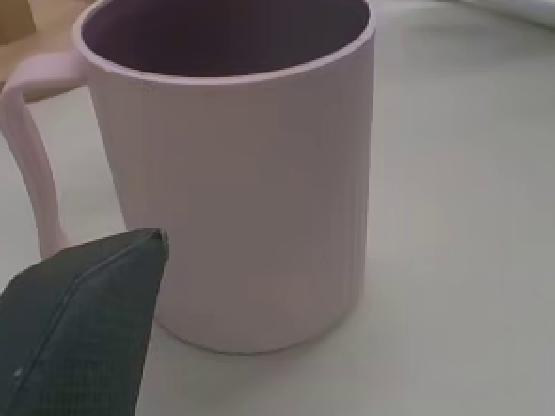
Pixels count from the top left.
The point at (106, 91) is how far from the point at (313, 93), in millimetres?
50
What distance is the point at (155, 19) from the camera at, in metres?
0.226
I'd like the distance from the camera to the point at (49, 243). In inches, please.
8.9
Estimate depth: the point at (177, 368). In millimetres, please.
223
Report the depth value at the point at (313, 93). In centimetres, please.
17.9
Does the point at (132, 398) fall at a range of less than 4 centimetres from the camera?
no
